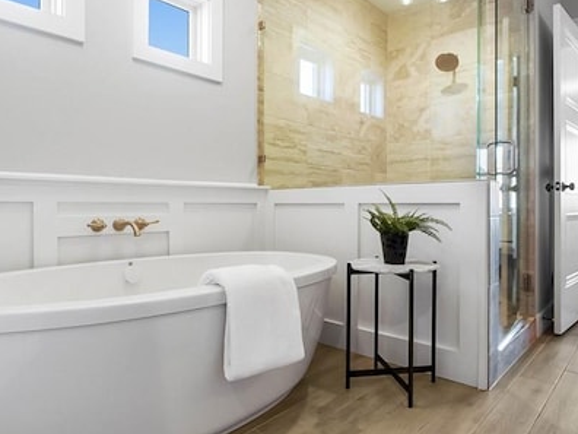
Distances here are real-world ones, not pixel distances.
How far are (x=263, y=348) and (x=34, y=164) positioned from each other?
1.29 m

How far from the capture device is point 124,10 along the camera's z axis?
2.09m

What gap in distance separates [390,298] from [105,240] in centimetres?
144

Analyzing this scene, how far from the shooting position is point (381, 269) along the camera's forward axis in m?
1.75

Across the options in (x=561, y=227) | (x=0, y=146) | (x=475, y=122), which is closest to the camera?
(x=0, y=146)

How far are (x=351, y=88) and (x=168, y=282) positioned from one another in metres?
2.08

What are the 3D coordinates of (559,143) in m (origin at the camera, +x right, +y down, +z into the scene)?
(1.75, -0.47, 2.62)

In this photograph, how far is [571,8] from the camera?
10.2ft

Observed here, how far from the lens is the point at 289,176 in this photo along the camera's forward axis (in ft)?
9.31

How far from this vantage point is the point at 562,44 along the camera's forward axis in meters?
2.63

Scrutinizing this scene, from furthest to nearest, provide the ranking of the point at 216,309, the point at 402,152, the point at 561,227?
the point at 402,152 → the point at 561,227 → the point at 216,309

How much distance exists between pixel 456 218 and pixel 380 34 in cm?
201

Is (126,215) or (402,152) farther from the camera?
(402,152)

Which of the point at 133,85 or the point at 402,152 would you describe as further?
the point at 402,152

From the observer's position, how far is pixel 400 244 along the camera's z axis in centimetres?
182

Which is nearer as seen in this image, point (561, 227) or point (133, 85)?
point (133, 85)

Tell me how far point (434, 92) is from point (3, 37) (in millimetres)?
2539

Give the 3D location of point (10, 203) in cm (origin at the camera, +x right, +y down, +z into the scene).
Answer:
(-113, -6, 173)

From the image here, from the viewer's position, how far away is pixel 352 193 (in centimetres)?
227

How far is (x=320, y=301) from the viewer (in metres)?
1.71

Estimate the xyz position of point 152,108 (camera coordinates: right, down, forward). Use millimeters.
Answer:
(-727, -580, 2236)

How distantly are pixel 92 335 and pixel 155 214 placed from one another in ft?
4.00

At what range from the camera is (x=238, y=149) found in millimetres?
2680
